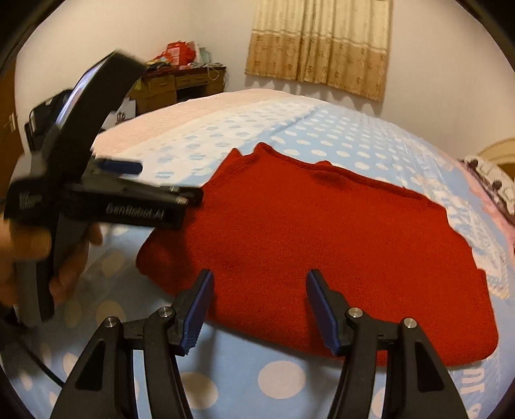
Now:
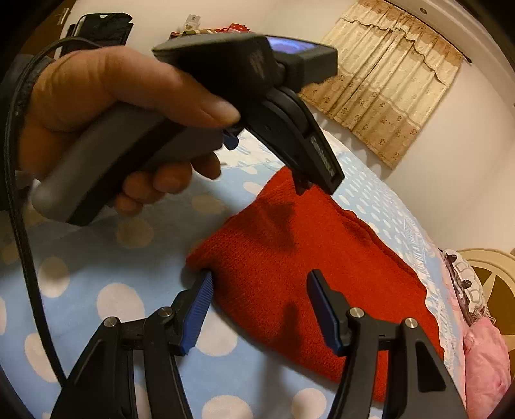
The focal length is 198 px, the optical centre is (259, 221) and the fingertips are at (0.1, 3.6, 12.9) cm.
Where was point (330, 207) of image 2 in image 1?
[294, 167]
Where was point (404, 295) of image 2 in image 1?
[415, 224]
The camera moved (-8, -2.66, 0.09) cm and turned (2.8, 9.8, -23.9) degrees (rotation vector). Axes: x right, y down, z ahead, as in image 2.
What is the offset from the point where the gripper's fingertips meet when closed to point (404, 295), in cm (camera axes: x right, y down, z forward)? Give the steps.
Same point in image 1: (415, 224)
Lens distortion: too large to triangulate
Estimated depth ≈ 22.2 cm
Right of the camera ≈ 21.6 cm
Down from the camera ≈ 11.0 cm
Offset = (right, down, depth) − fingertips = (21.6, 11.0, 22.2) − (0.1, 3.6, 12.9) = (21.5, 7.4, 9.3) cm
Between the fingers? no
